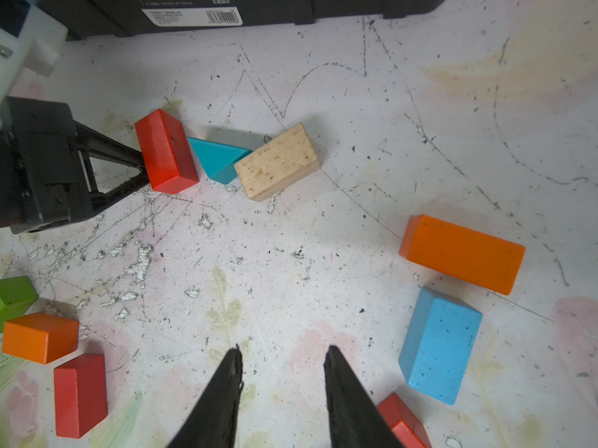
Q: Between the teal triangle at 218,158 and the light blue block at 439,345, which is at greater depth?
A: the teal triangle
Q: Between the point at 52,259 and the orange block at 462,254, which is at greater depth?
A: the point at 52,259
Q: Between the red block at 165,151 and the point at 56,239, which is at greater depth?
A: the point at 56,239
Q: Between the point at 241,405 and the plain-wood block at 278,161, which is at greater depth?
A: the point at 241,405
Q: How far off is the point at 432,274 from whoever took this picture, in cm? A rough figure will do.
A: 20 cm
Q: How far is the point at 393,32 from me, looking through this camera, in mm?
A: 202 mm
